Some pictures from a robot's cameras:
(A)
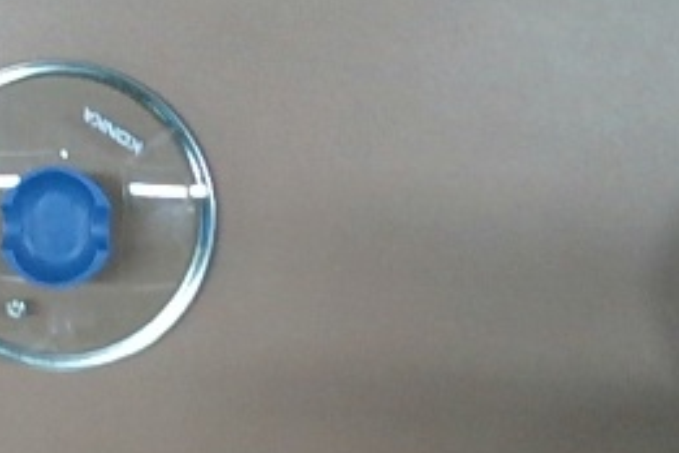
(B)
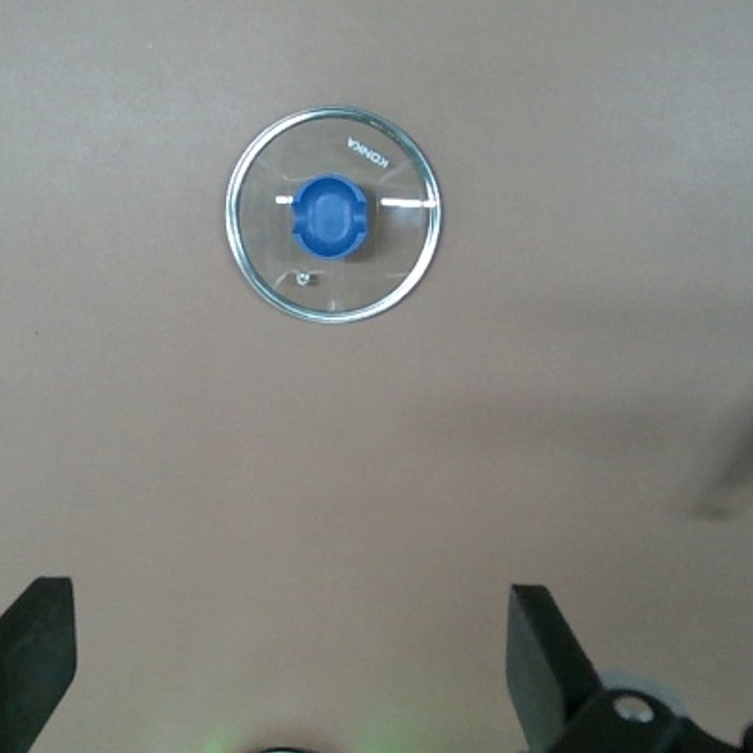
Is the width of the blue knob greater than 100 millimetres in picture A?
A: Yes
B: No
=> B
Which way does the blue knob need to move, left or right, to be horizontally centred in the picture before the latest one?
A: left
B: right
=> B
